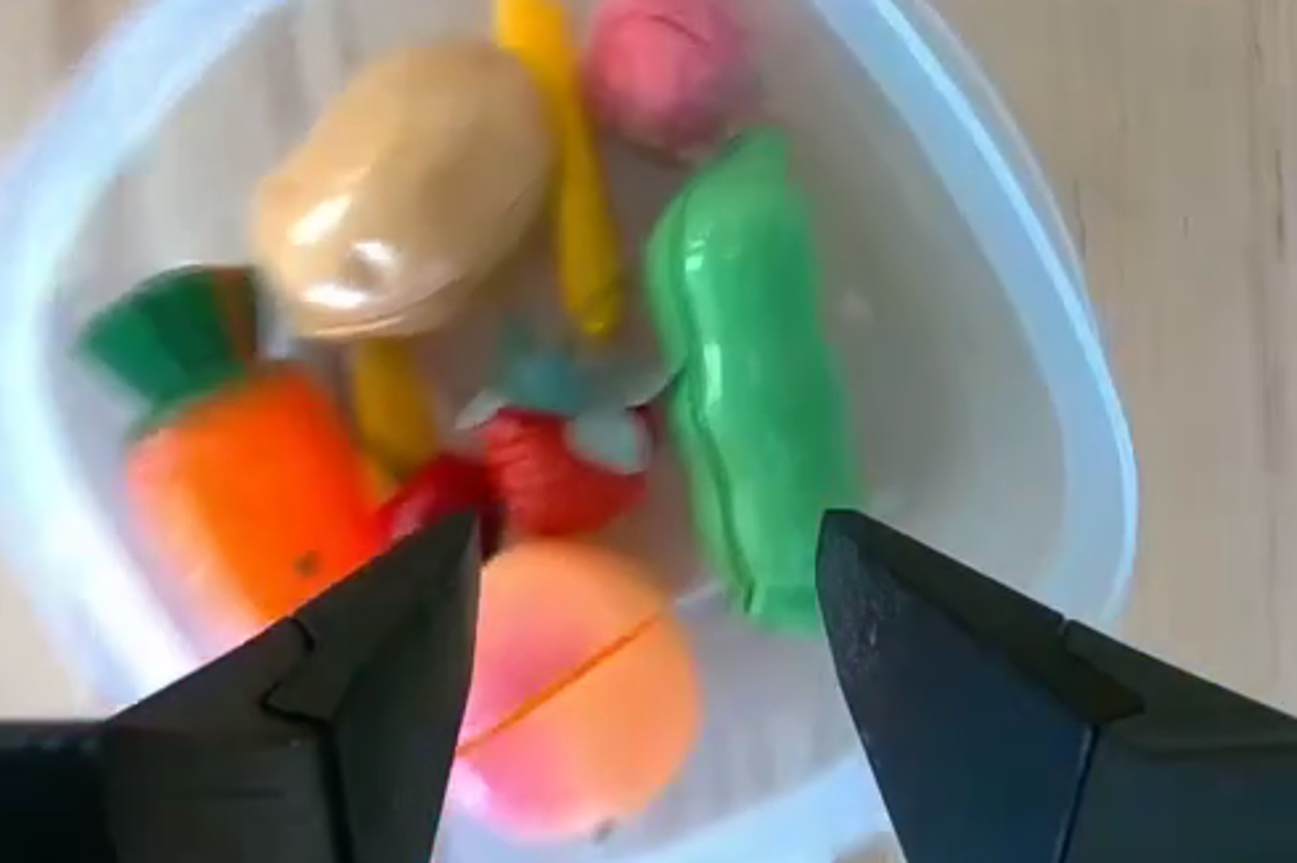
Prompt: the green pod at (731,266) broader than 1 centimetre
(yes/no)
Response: yes

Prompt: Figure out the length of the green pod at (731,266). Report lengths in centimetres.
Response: 8.1 centimetres

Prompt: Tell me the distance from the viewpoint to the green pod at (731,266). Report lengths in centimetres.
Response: 13.8 centimetres

